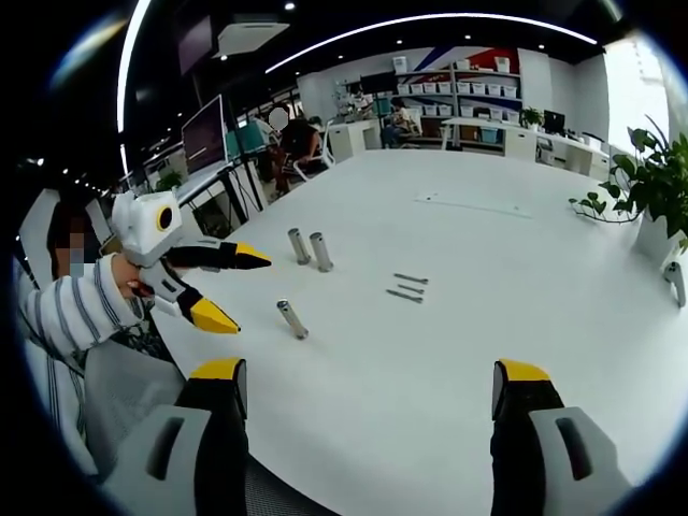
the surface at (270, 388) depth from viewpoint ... 8.8in
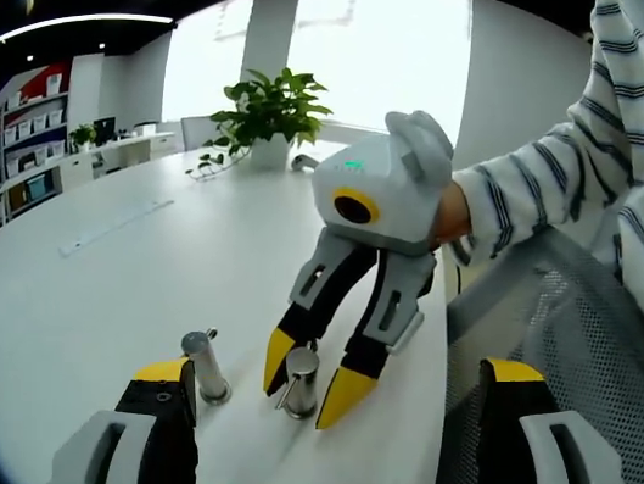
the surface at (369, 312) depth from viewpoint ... 6.3in
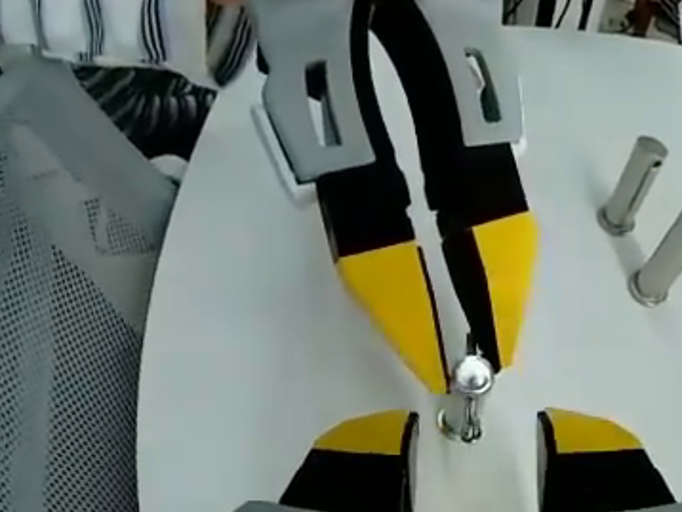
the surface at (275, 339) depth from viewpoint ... 8.0in
